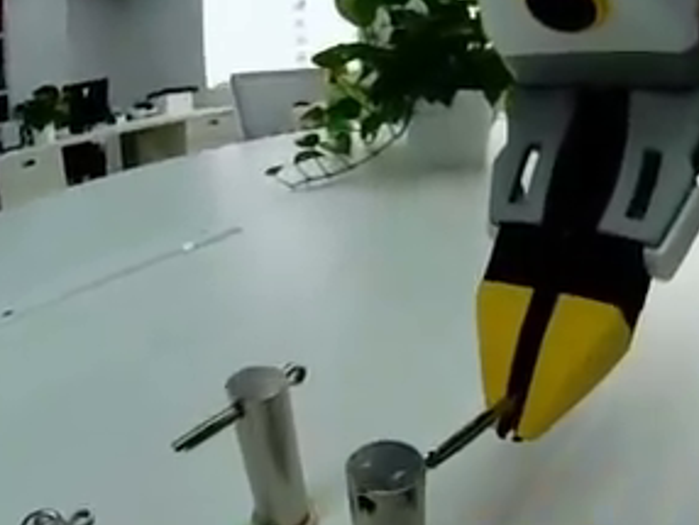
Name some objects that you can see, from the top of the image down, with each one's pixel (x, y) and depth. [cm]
grey mesh chair: [267, 103], 162.8 cm
green potted plant: [45, 115], 263.1 cm

